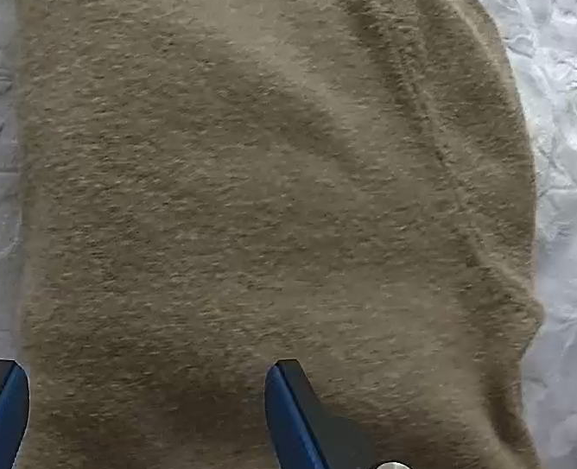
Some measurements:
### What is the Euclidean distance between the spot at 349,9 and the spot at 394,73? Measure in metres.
My estimate is 0.032 metres.

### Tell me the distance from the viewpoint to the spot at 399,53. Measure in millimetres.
It's about 200 millimetres away.

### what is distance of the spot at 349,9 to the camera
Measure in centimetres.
The depth is 20.1 centimetres.

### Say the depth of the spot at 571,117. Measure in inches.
That's 11.8 inches.

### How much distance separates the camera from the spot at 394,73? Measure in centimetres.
Roughly 19.9 centimetres.

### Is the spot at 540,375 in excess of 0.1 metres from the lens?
yes

